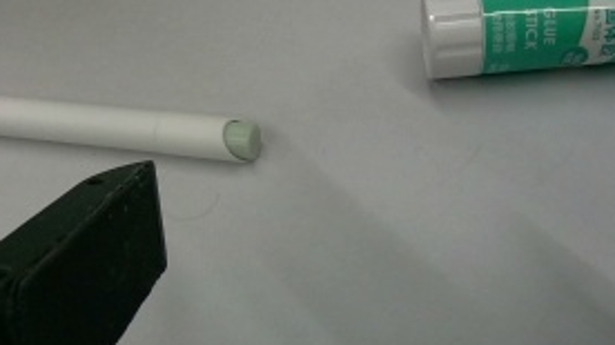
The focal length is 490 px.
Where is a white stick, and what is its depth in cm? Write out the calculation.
Position in the image: (72, 123)
Edge pixels: (69, 142), (73, 105)
Size in pixels = √((73 - 69)² + (142 - 105)²) = 37 px
Physical size ≈ 1.1 cm
Distance from the camera = focal length × physical size / size in pixels = 490 × 1.1 / 37 = 14.6 cm
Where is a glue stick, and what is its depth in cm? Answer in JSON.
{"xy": [611, 16], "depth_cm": 12.7}
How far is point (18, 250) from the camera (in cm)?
6.1
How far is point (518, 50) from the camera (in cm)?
13.2
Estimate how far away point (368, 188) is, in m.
0.134
